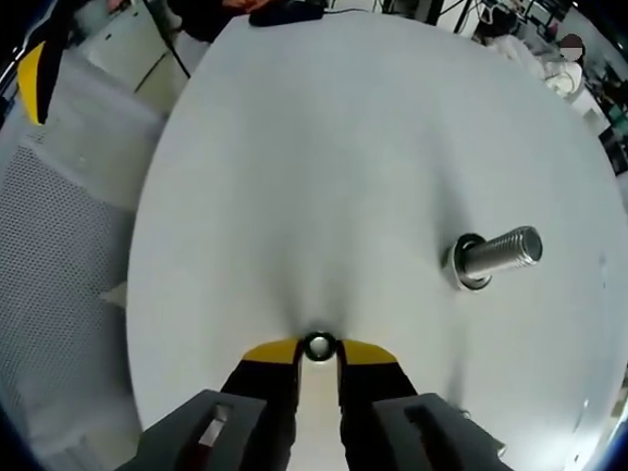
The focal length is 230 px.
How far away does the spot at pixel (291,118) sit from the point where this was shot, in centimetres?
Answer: roughly 16.4cm
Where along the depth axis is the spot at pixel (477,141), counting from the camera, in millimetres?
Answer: roughly 162mm
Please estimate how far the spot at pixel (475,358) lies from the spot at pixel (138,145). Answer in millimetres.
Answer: roughly 340mm
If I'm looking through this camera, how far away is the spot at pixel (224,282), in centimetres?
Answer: roughly 13.0cm
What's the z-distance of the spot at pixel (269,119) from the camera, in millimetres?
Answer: roughly 164mm
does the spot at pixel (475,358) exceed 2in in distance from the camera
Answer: yes
